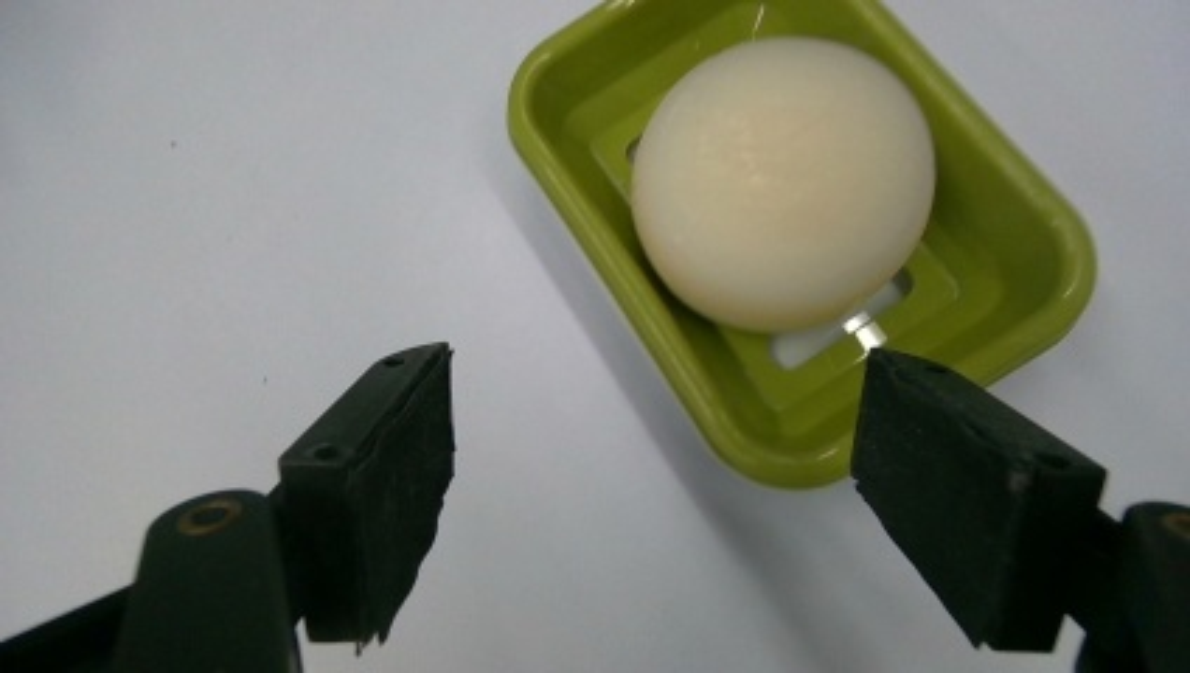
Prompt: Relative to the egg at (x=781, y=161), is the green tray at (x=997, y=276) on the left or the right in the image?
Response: right

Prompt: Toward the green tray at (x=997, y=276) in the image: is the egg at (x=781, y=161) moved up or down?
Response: down

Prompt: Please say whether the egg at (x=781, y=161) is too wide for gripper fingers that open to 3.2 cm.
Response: yes

